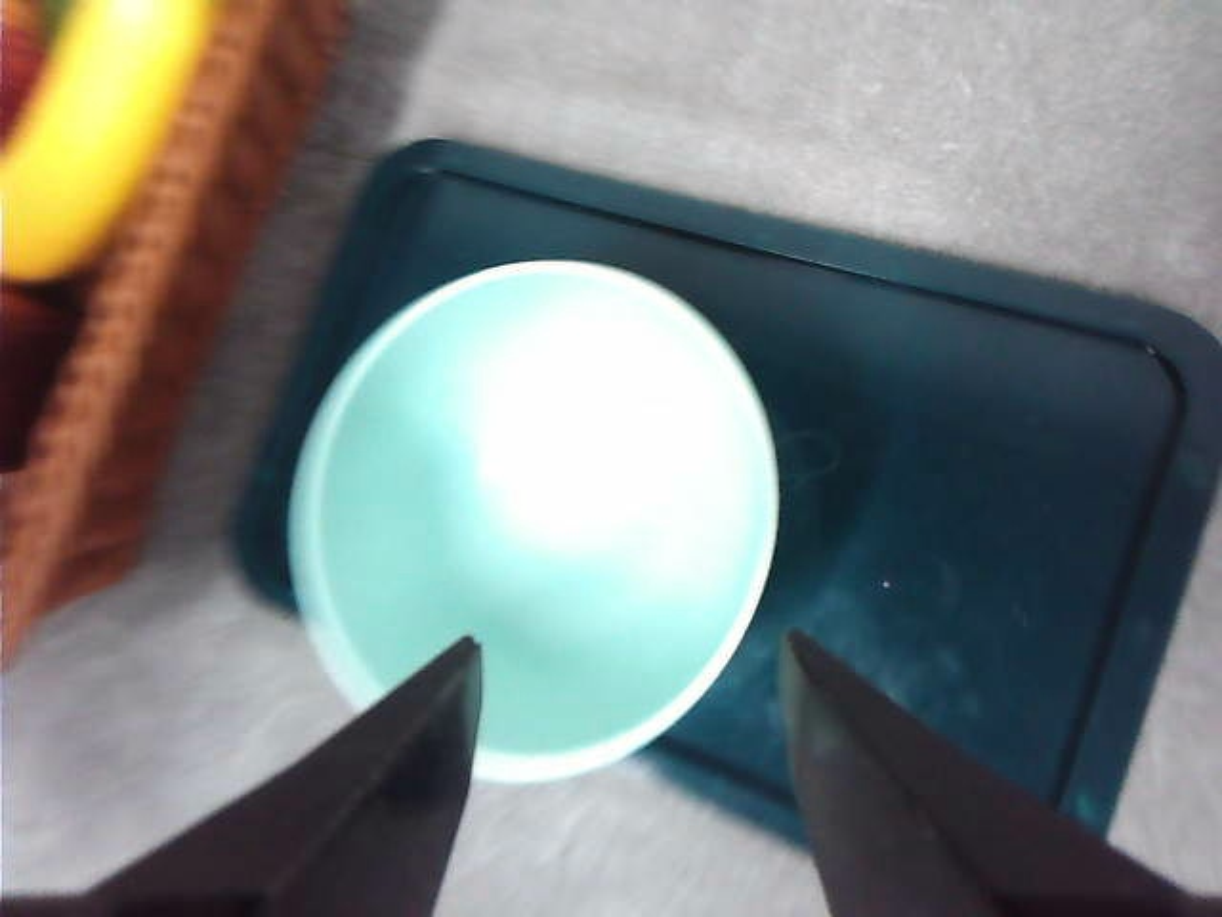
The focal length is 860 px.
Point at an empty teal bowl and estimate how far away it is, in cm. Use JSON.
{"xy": [537, 505], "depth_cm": 25.7}
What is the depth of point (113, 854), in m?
0.290
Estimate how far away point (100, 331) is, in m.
0.249
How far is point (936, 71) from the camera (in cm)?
25.3
